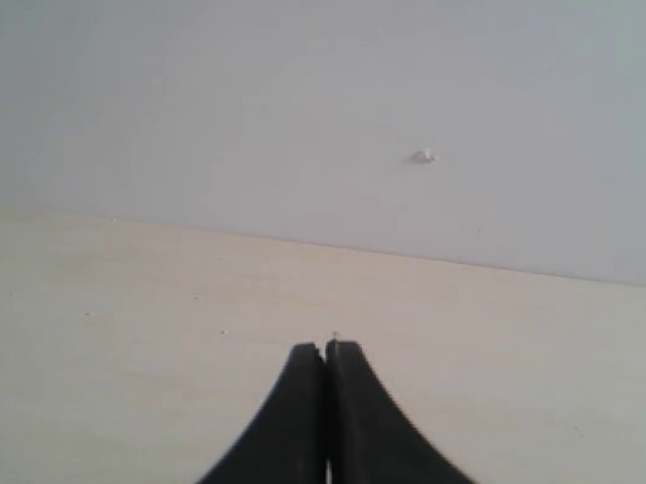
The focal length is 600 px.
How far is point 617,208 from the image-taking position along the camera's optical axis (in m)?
0.669

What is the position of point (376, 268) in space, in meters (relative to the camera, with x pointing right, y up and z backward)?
(0.059, -0.029, -0.668)

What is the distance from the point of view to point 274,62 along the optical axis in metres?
0.584

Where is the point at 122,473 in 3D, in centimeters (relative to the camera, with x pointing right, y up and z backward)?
(-12.0, -13.8, -36.6)

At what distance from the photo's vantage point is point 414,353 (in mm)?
529

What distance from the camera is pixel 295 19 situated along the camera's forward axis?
1.849ft

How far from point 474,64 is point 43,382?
46.4 centimetres

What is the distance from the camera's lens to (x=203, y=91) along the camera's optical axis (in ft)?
1.962

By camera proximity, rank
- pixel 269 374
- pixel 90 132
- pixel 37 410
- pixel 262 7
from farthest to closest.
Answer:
pixel 90 132, pixel 262 7, pixel 269 374, pixel 37 410

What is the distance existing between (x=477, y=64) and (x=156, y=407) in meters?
0.423

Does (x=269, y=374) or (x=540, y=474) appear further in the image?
(x=269, y=374)

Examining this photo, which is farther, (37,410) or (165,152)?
(165,152)

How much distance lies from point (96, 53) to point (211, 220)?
0.207 meters

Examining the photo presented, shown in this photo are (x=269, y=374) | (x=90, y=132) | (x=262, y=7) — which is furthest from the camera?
(x=90, y=132)

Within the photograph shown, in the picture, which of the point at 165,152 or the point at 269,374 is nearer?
the point at 269,374

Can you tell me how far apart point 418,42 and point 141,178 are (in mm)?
319

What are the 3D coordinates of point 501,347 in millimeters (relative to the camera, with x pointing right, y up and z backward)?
(164, -96, -561)

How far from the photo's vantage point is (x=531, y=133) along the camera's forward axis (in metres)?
0.624

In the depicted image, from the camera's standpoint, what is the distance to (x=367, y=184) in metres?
0.654

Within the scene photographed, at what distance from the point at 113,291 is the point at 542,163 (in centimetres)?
44.8

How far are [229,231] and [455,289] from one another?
0.257 meters

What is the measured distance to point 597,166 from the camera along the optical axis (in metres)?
0.643

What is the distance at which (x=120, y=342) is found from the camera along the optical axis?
479 millimetres
